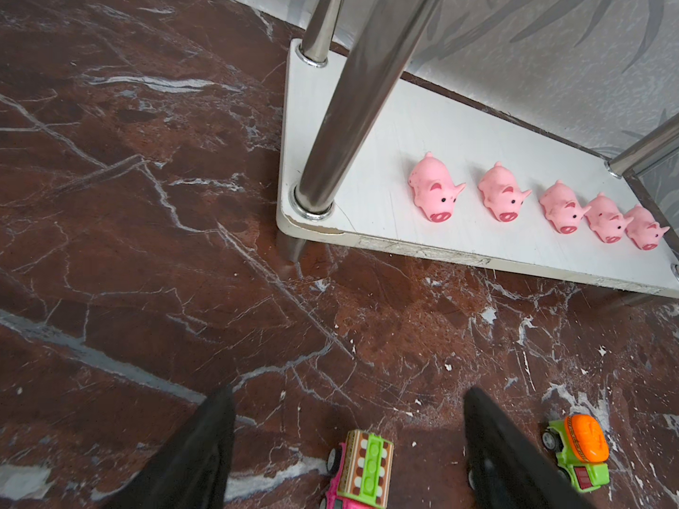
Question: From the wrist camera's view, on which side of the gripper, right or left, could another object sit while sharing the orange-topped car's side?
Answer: right

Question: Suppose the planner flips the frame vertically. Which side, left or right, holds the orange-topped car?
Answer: right

